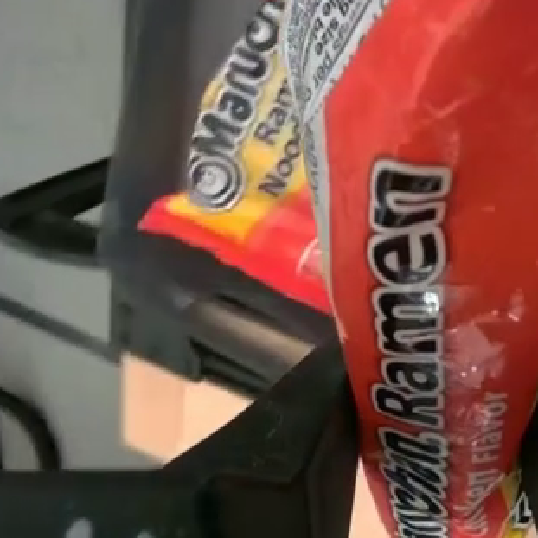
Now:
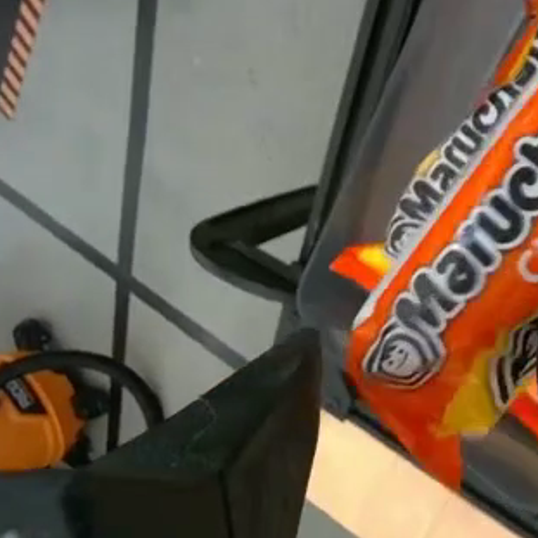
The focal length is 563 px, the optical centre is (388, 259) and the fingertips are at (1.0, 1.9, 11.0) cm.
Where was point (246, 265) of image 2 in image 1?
[64, 240]
